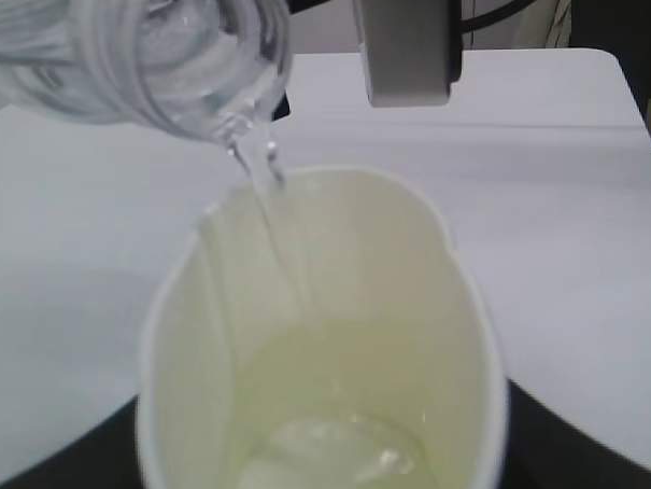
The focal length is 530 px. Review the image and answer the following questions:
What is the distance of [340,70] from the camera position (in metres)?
0.53

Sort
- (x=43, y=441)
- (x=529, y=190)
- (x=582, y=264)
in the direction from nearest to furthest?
(x=43, y=441), (x=582, y=264), (x=529, y=190)

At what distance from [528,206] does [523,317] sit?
0.306ft

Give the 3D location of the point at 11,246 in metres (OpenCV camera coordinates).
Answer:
(-0.205, 0.001, 0.348)

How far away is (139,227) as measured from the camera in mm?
349

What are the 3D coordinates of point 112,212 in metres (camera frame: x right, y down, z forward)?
(-0.148, -0.022, 0.367)

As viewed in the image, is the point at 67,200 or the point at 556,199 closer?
the point at 556,199

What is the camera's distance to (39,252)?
33.9 centimetres

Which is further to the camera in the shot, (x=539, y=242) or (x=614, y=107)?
(x=614, y=107)

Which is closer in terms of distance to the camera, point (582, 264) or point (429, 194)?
point (582, 264)

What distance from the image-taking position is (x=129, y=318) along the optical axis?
0.929 feet

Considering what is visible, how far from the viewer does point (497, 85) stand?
46.0 centimetres

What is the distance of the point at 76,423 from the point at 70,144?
30.1cm

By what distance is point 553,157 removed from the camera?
362mm

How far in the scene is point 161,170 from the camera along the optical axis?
16.00 inches

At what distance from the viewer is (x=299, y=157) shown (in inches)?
15.74

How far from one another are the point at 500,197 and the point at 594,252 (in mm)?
67

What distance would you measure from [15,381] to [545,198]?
1.005 feet

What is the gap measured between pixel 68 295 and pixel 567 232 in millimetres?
285

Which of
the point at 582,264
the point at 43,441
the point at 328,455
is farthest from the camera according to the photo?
the point at 582,264

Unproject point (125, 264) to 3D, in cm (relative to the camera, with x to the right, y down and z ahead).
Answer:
(-12.1, 1.2, 32.0)

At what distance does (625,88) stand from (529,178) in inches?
6.23

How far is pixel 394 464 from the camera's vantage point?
18.4 cm
